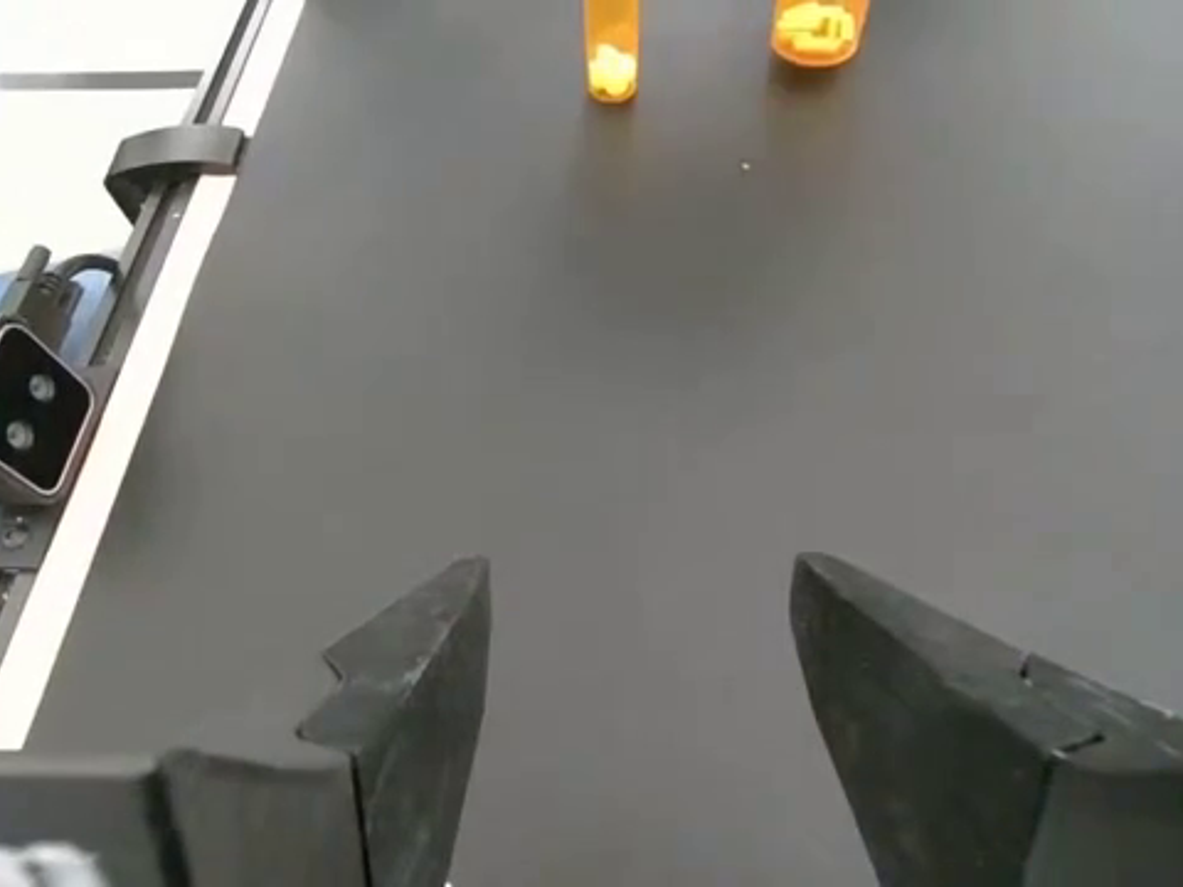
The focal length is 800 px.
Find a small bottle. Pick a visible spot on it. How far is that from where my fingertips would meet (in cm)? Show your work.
Where the fingertips would meet: pixel (641, 584), depth ≈ 10.9 cm
Small bottle: pixel (819, 38), depth ≈ 34.0 cm
Ahead = object depth − fingertip depth = 34.0 − 10.9 = 23.1 cm
Right of the fingertips ≈ 9.9 cm
Down from the fingertips ≈ -19.4 cm
Total distance = √(ahead² + right² + down²) = √(23.1² + 9.9² + (-19.4)²) = 31.7 cm
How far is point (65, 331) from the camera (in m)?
0.271
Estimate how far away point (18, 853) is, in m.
0.036
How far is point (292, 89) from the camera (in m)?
0.374
